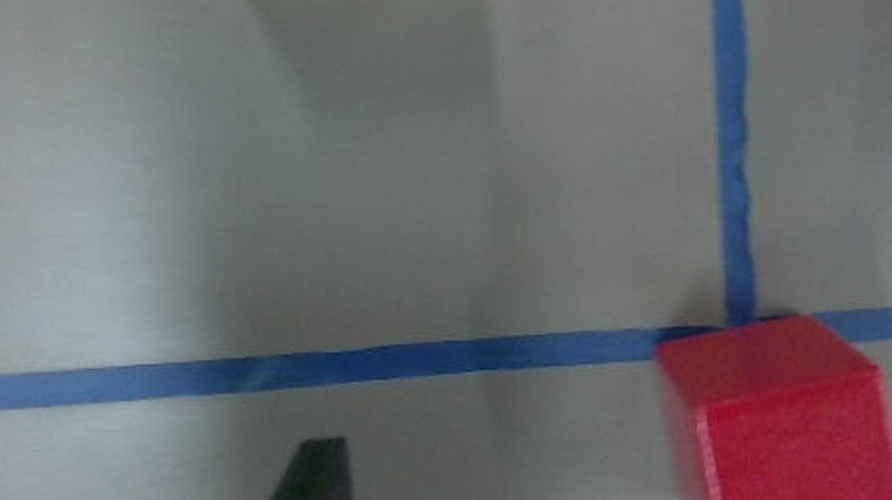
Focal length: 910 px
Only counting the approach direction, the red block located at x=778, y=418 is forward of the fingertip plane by 5.8 centimeters.
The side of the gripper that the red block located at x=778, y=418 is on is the right.
